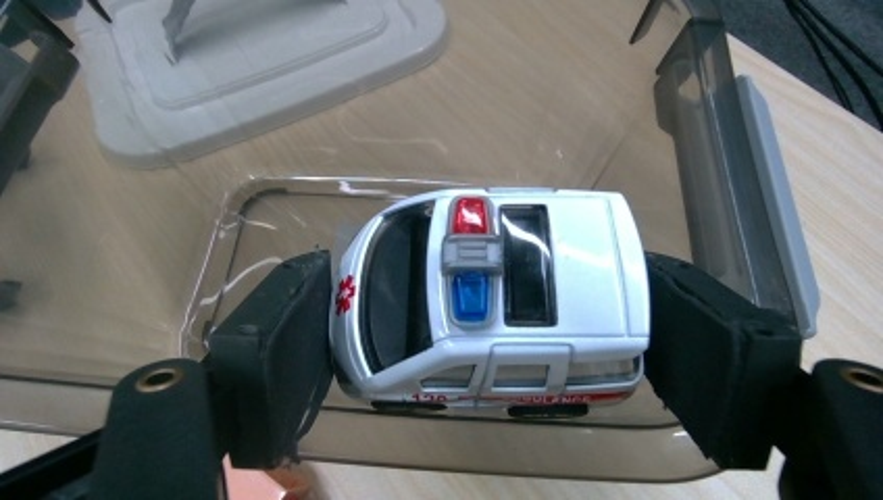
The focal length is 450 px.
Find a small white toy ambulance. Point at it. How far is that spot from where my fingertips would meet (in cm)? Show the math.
Where the fingertips would meet: at (476, 276), depth ≈ 11.2 cm
Small white toy ambulance: at (492, 305), depth ≈ 7.6 cm
Forward = object depth - fingertip depth = 7.6 - 11.2 = -3.6 cm
Right of the fingertips ≈ 0.0 cm
Down from the fingertips ≈ 0.3 cm
Total distance = sqrt(forward^2 + right^2 + down^2) = sqrt((-3.6)^2 + 0.0^2 + 0.3^2) = 3.6 cm
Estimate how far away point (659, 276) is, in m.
0.084
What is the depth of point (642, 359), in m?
0.080
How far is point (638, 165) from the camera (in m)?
0.272
